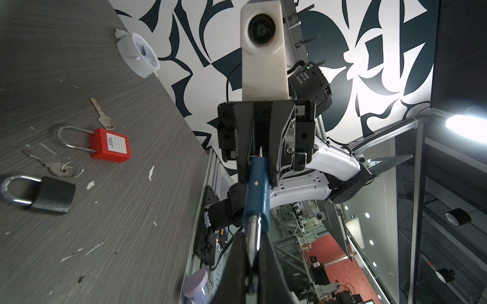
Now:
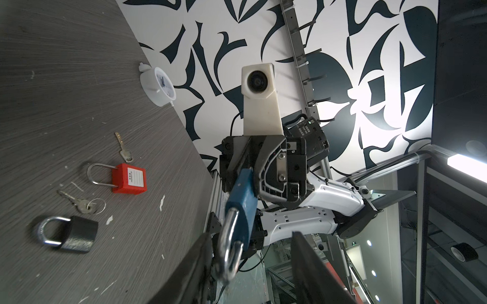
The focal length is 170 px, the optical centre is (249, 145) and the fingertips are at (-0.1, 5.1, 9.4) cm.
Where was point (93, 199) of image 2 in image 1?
[68, 162]
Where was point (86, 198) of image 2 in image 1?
[60, 161]
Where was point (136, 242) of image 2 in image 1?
[123, 208]
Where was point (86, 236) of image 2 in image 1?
[60, 196]
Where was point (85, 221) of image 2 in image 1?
[59, 182]
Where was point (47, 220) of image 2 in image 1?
[11, 178]
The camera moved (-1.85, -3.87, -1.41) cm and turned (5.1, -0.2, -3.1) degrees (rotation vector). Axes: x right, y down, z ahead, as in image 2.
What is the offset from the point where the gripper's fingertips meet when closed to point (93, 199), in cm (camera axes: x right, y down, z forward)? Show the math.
Match in image 1: (68, 162)
Lens distortion: small, but non-square pixels can throw off triangulation
Depth by eye ≈ 21.5 cm
Right of the camera ≈ -19.8 cm
Down from the camera ≈ 6.4 cm
From the fingertips = (right, down, depth) - fingertips = (-19.8, 6.4, 21.5) - (-0.1, 5.1, 9.4) = (-19.7, 1.3, 12.1) cm
Between the fingers? no
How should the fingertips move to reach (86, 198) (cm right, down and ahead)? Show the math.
Match in image 1: (60, 161)
Lens distortion: small, but non-square pixels can throw off triangulation
Depth by eye ≈ 21.3 cm
Right of the camera ≈ -20.5 cm
Down from the camera ≈ 6.2 cm
From the fingertips = (right, down, depth) - fingertips = (-20.5, 6.2, 21.3) - (-0.1, 5.1, 9.4) = (-20.4, 1.1, 11.9) cm
Between the fingers? no
